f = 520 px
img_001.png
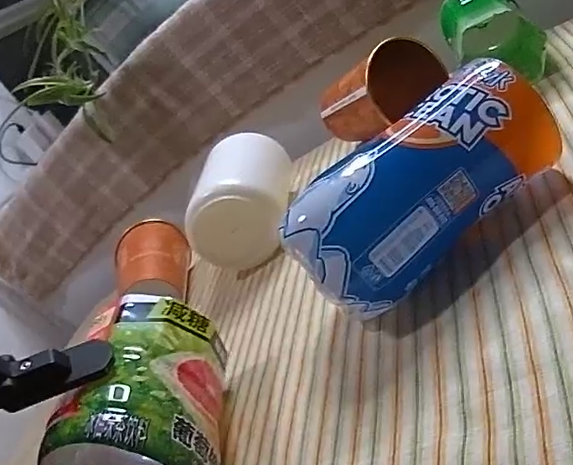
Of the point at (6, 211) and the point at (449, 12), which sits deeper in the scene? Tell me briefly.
Looks like the point at (6, 211).
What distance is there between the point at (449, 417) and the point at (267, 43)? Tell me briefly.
It comes to 40.0cm.
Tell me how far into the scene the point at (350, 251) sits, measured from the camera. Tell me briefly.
About 19.9cm.
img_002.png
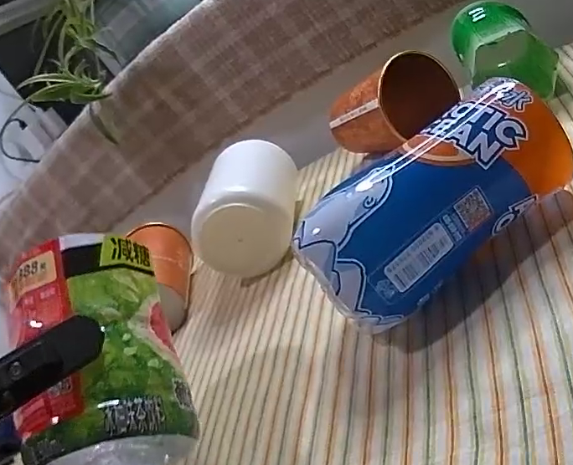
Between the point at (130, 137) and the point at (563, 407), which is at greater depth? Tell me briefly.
The point at (130, 137) is more distant.
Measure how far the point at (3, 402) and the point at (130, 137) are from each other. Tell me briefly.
It's about 43.8cm.
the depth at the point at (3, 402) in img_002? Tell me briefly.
I'd say 14.6cm.
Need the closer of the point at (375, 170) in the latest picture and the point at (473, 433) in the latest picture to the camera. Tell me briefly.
It's the point at (473, 433) in the latest picture.
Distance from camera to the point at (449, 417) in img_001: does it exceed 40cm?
no
